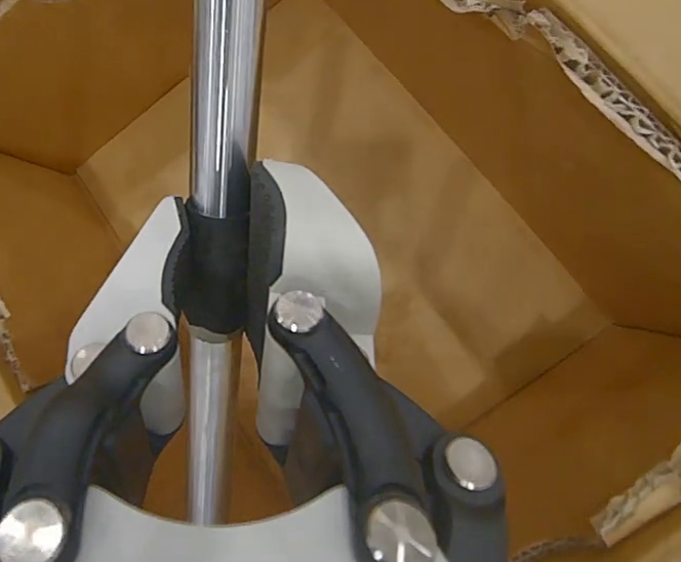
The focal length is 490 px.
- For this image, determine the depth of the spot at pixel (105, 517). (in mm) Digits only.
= 63
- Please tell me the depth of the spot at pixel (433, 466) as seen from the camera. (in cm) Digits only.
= 8.1
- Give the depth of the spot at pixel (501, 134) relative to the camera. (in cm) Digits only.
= 25.4
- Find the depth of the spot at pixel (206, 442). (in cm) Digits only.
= 15.0
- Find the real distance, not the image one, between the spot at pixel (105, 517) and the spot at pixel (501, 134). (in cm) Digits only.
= 24.1
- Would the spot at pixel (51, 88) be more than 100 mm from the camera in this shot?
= yes
